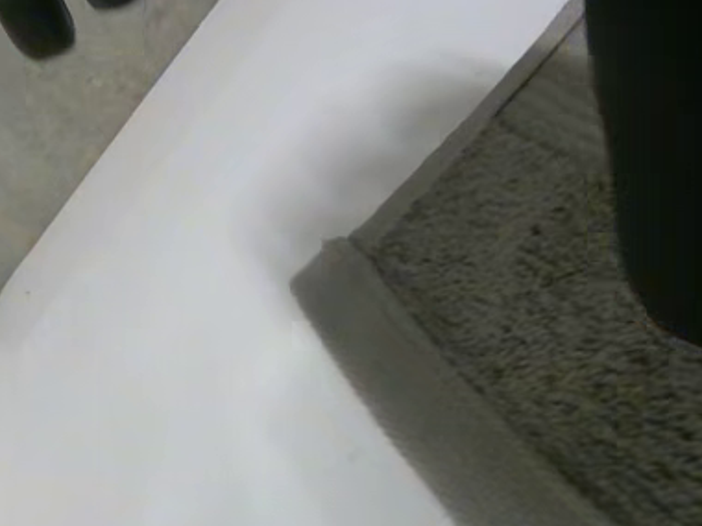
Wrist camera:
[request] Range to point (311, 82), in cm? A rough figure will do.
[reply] 31 cm.
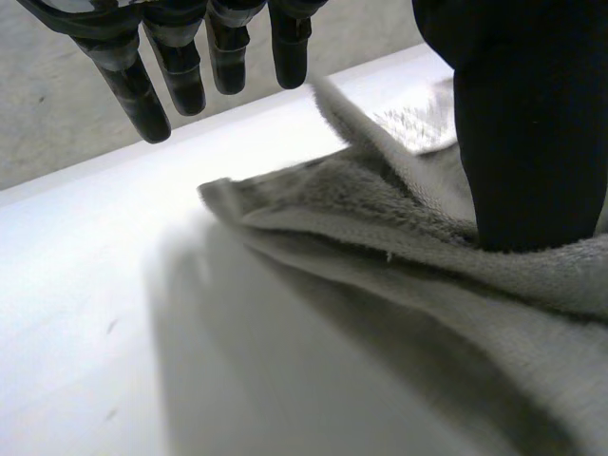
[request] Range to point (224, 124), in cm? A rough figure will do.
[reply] 52 cm.
